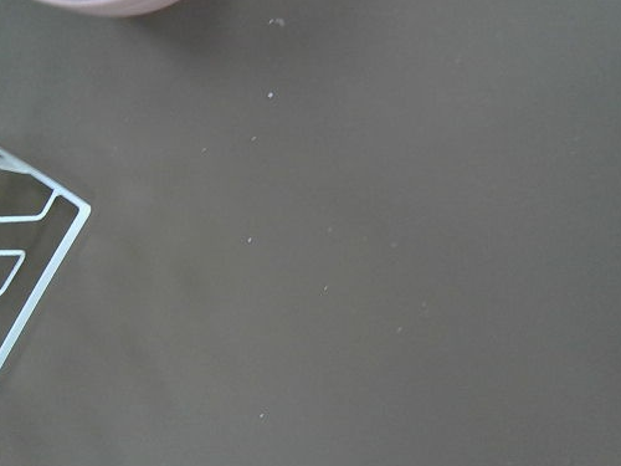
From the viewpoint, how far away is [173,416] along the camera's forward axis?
0.436 meters

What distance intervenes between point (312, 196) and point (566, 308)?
0.627 ft

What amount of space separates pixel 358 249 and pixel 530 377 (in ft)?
0.482

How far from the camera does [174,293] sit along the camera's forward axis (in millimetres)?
436

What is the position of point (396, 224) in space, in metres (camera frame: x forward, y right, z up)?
(0.415, 0.061, 0.006)

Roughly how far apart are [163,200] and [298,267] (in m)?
0.116

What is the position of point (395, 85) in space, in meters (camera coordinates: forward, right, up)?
(0.415, 0.060, 0.105)

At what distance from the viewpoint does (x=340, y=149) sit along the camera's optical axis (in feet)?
1.379

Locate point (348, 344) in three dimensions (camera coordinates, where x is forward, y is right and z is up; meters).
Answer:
(0.419, 0.027, -0.081)

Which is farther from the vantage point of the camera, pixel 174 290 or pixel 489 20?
pixel 174 290

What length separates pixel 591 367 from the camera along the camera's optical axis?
39.6 cm

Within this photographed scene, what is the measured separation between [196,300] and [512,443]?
0.246 meters

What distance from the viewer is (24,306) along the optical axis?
452 mm

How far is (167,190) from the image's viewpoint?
1.436ft

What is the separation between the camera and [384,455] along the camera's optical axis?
0.415m

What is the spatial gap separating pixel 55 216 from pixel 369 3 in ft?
0.947

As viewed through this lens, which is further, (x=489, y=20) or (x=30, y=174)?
(x=30, y=174)

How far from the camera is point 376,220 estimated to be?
0.416 m

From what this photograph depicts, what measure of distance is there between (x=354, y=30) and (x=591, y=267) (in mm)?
233

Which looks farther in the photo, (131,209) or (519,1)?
(131,209)

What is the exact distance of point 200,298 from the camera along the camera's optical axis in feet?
1.422
